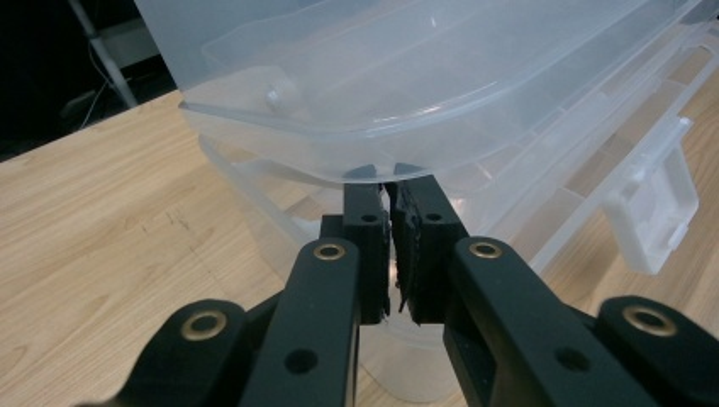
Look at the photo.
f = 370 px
Q1. Work out how far the spot at pixel [146, 194] is from the camera's viewpoint. Measure in metres.
A1. About 0.324 m.

Q2. From this vantage point, how far off is the spot at pixel [606, 387] in metres?
A2. About 0.048 m.

Q3. What's the distance from my viewpoint to the spot at pixel [11, 278] in metres?
A3. About 0.270 m.

Q4. Relative to the camera, is the spot at pixel [133, 219] farther off than the spot at pixel [446, 236]? Reply YES or NO.
A4. YES.

Q5. is the spot at pixel [105, 268] further away than 0.13 m from cam
Reply YES or NO.
A5. YES.

Q6. Depth reading at the spot at pixel [502, 390] in metres?
A6. About 0.059 m.

